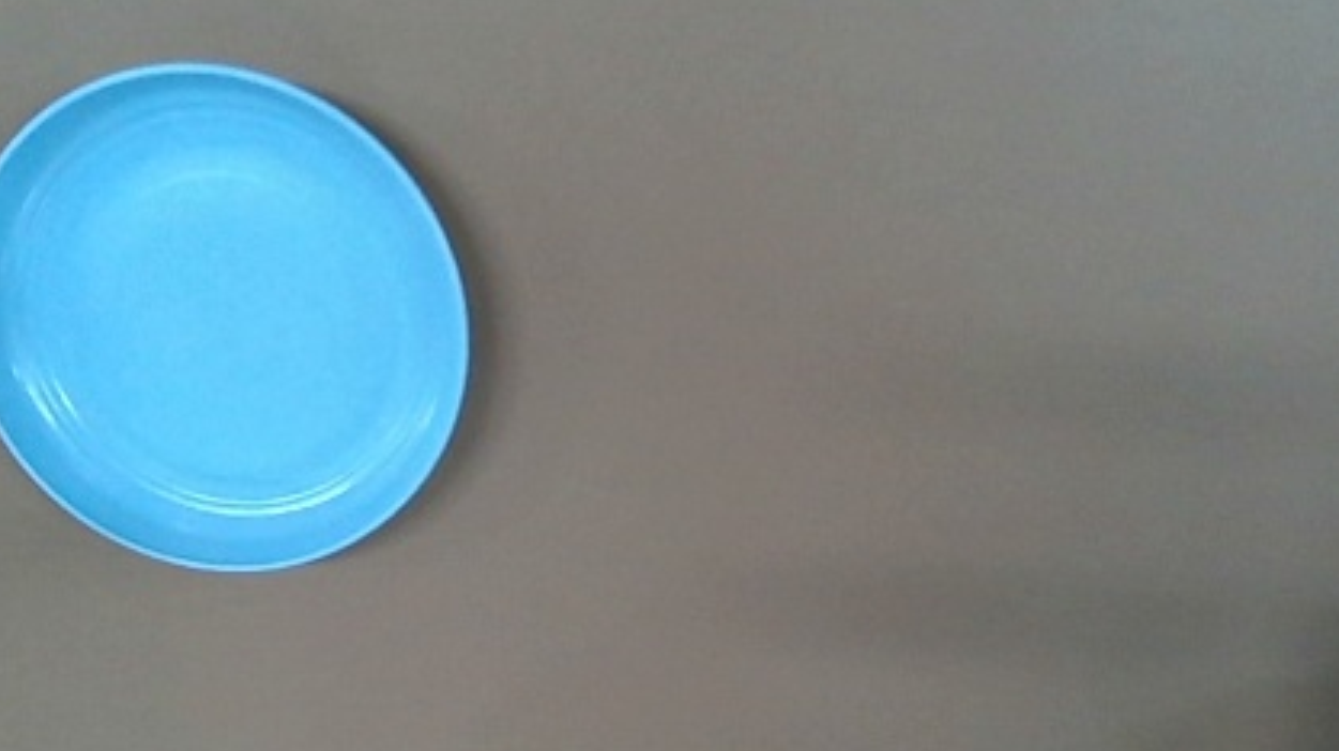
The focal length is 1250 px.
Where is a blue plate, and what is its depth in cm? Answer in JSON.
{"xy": [210, 287], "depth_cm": 48.9}
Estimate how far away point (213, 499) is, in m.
0.52
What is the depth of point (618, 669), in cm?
54.7
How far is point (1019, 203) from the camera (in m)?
0.47
